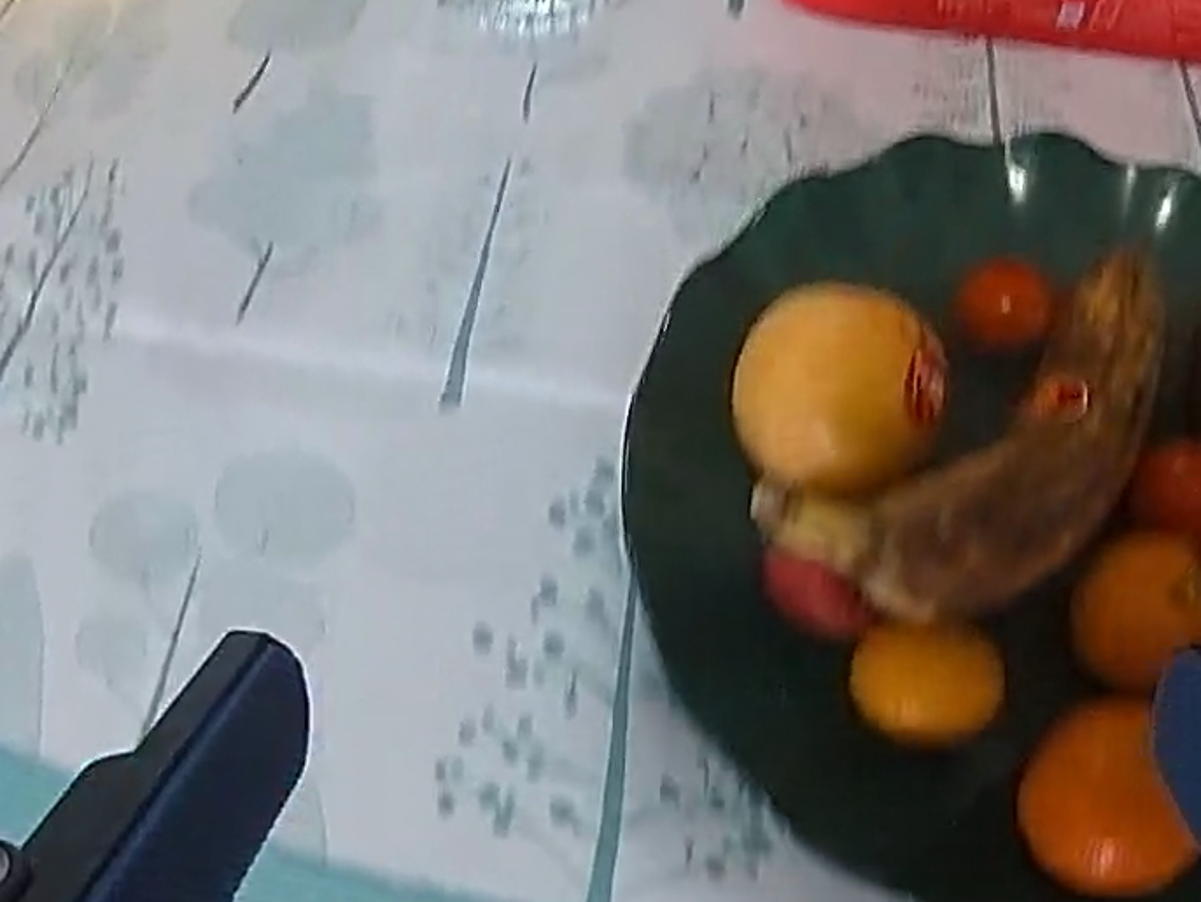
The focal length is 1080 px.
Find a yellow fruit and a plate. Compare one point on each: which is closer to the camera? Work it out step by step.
Yellow fruit: pixel (846, 366), depth ≈ 25.6 cm
Plate: pixel (914, 216), depth ≈ 32.6 cm
Compare the depths: 25.6 < 32.6
Closer to the camera: yellow fruit
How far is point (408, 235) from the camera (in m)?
0.34
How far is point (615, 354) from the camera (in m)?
0.32
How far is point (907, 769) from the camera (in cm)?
24.1
